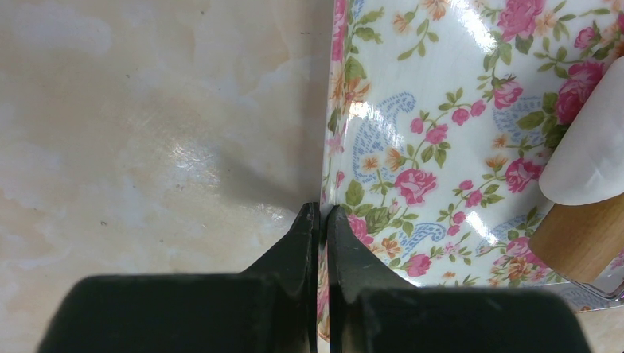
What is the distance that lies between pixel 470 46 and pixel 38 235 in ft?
0.587

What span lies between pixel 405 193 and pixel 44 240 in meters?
0.148

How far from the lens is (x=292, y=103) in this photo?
0.411 feet

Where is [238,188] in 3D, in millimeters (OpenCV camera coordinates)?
(-30, 5, 139)

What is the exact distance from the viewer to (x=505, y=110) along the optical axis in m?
0.138

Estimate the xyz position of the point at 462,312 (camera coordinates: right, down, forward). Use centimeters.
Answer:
(1.4, 1.3, 3.2)

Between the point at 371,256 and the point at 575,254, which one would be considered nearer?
the point at 371,256

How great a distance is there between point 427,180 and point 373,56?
0.062 m

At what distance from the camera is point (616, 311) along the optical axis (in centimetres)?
24.1

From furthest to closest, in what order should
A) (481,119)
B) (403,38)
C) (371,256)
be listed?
1. (481,119)
2. (403,38)
3. (371,256)

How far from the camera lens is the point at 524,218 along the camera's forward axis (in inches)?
6.77

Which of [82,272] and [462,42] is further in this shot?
[82,272]

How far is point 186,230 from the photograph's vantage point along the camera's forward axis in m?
0.146

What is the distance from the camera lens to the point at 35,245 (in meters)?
0.137

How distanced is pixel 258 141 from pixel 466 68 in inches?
3.27

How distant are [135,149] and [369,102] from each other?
0.087 meters

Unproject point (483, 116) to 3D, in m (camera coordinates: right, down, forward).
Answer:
(0.070, -0.025, 0.138)

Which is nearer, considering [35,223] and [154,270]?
[35,223]

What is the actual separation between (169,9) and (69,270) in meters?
0.115

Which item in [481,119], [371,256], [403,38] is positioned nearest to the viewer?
[371,256]

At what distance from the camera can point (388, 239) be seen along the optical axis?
0.164 metres

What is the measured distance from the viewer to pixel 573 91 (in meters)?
0.138

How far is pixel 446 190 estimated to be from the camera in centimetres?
15.5
